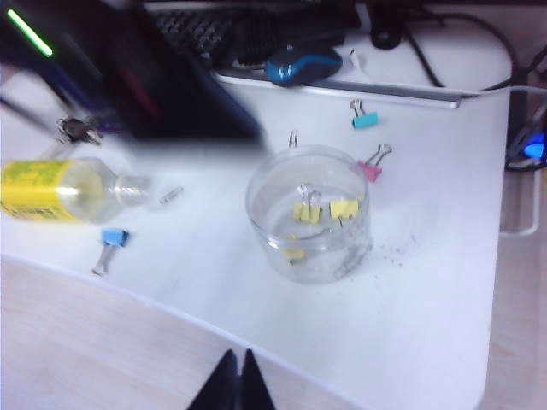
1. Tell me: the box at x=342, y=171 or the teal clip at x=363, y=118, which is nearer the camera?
The box
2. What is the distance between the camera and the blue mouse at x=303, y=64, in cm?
45.4 cm
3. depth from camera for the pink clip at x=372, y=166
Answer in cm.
38.5 cm
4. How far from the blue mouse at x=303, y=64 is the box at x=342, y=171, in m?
0.179 m
